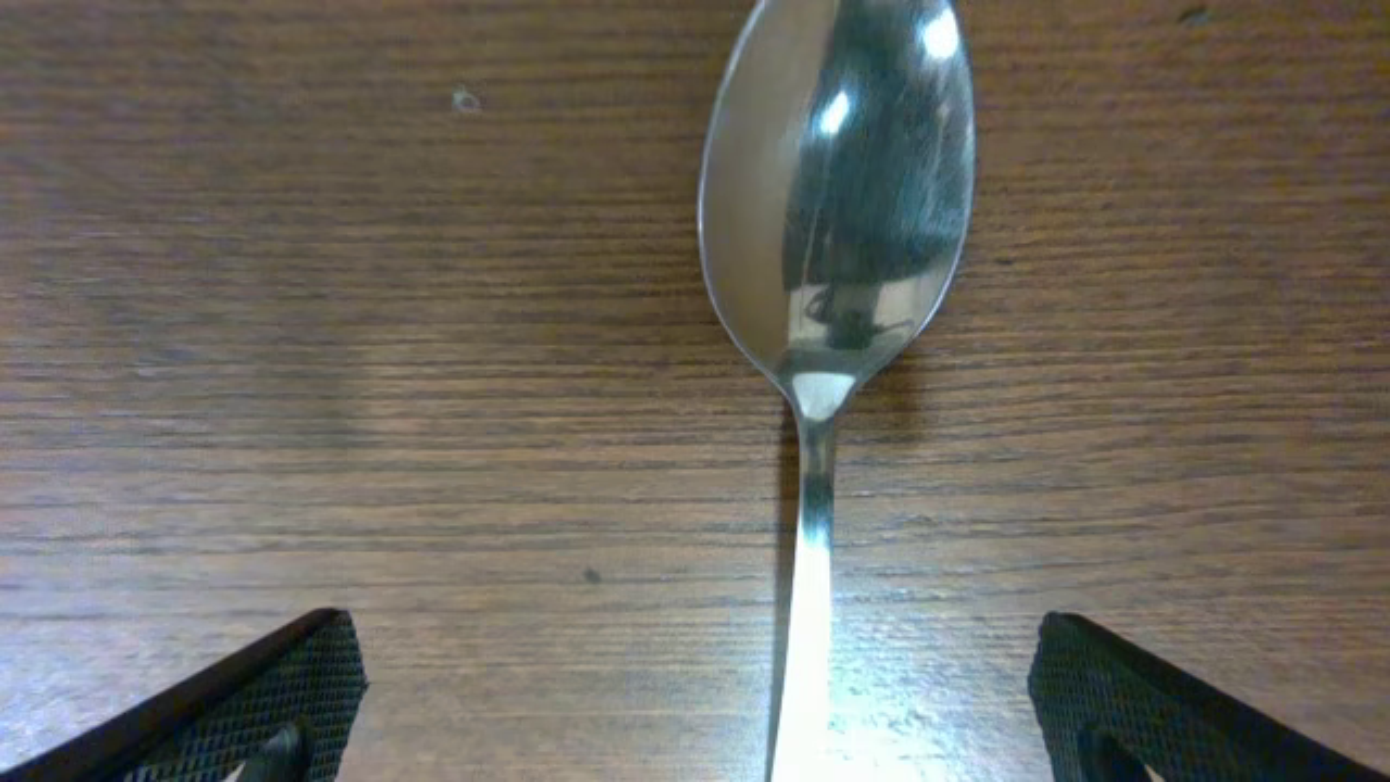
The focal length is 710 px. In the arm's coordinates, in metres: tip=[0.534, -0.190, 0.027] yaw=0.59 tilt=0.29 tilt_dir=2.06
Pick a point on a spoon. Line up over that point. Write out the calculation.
Spoon: at (837, 177)
Where the gripper would land: (683, 558)
Gap right in the image ≈ 0.019 m
Gap up in the image ≈ 0.063 m
Image right, in the arm's axes = (cos(yaw), sin(yaw)) = (cos(0.59), sin(0.59)) = (0.831, 0.556)
Image up, in the arm's axes = (-sin(yaw), cos(yaw)) = (-0.556, 0.831)
Move = gap right * image right + gap up * image up = 0.019 * (0.831, 0.556) + 0.063 * (-0.556, 0.831) = (-0.019, 0.063) m
New position = tip + move = (0.534, -0.190) + (-0.019, 0.063) = (0.515, -0.127) m
Length of the move = sqrt((-0.019)^2 + 0.063^2) = 0.066 m
Already lined up (within 0.02 m)? 0.066 >= 0.02, so no
